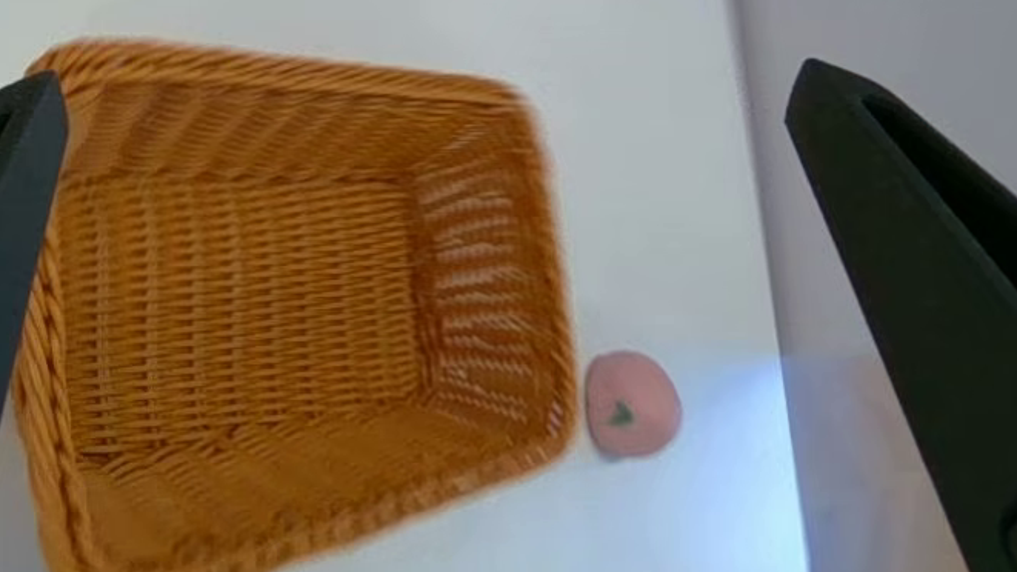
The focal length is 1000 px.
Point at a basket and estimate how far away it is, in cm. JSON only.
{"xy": [296, 371], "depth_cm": 49.3}
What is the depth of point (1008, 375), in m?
0.083
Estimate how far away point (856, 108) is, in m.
0.110
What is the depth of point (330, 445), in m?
0.473
